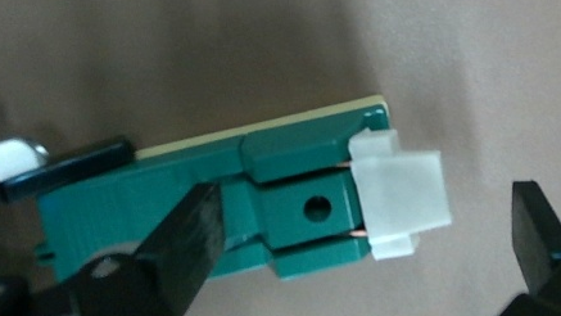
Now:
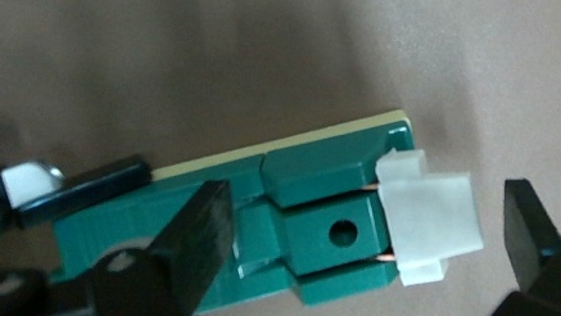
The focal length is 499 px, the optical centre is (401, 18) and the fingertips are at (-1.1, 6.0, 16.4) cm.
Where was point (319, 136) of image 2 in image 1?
[298, 119]
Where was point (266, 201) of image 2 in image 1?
[244, 178]
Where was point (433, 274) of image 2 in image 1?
[403, 248]
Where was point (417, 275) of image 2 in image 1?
[388, 249]
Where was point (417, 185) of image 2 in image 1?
[389, 162]
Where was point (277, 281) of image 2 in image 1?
[255, 257]
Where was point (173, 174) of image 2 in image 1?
[156, 153]
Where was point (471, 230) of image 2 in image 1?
[440, 206]
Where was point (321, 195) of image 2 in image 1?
[297, 172]
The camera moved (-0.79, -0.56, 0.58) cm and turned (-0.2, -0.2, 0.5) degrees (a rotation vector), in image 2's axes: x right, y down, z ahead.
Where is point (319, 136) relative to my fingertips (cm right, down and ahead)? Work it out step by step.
Match in image 1: (298, 119)
Lens distortion: small
With the camera's turn undone = (298, 119) rotated by (0.2, 0.2, -0.5) degrees = (301, 118)
Parallax in x = 301 − 319 = -18 px
Pixels from centre = 301 − 401 = -100 px
Depth = (focal length × move right − pixels from centre × move ahead) / parallax = (499 × (-0.79) − (-100) × 0.58) / (-18) = (-394.21 − (-58)) / (-18) = -336.21 / (-18) = 18.7 cm
Right of the camera = (x − centre x) × depth / focal length = (319 − 401) × 18.7 / 499 = -3.1 cm
Down from the camera = (y − centre y) × depth / focal length = (136 − 18) × 18.7 / 499 = 4.4 cm
From the fingertips = (right, down, depth) − fingertips = (-3.1, 4.4, 18.7) − (-1.1, 6.0, 16.4) = (-2.0, -1.6, 2.3) cm
Between the fingers? no
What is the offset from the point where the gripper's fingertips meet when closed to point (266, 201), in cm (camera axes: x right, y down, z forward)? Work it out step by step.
Match in image 1: (244, 178)
Lens distortion: small
With the camera's turn undone = (244, 178) rotated by (0.2, 0.2, -0.5) degrees = (247, 177)
Parallax in y = 177 − 201 = -24 px
Pixels from centre = 177 − 18 = 159 px
Depth = (focal length × move down − pixels from centre × move ahead) / parallax = (499 × (-0.56) − 159 × 0.58) / (-24) = (-279.44 − 92.22) / (-24) = -371.66 / (-24) = 15.5 cm
Right of the camera = (x − centre x) × depth / focal length = (266 − 401) × 15.5 / 499 = -4.2 cm
Down from the camera = (y − centre y) × depth / focal length = (201 − 18) × 15.5 / 499 = 5.7 cm
From the fingertips = (right, down, depth) − fingertips = (-4.2, 5.7, 15.5) − (-1.1, 6.0, 16.4) = (-3.1, -0.3, -0.9) cm
Between the fingers? maybe
